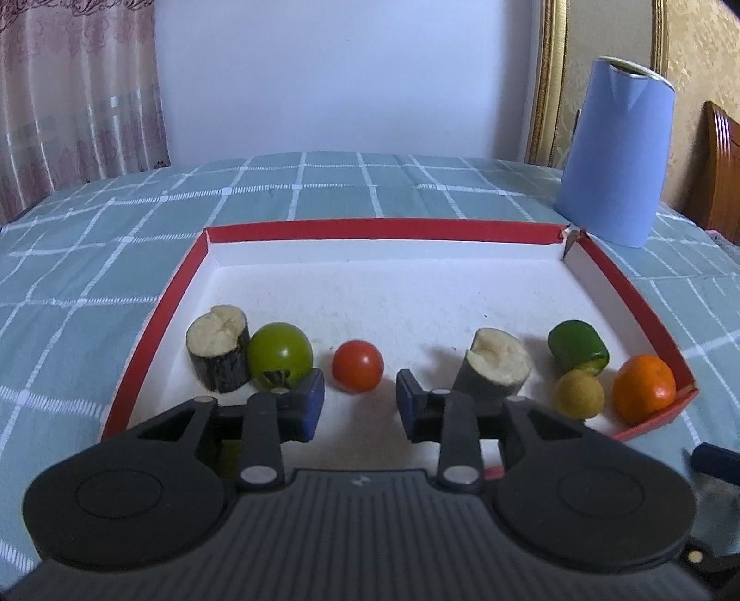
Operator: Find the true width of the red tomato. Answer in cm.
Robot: Approximately 2.5 cm
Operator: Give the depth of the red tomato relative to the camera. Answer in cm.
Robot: Approximately 16.0 cm
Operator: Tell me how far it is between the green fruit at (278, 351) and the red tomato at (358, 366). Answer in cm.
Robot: Approximately 3.8 cm
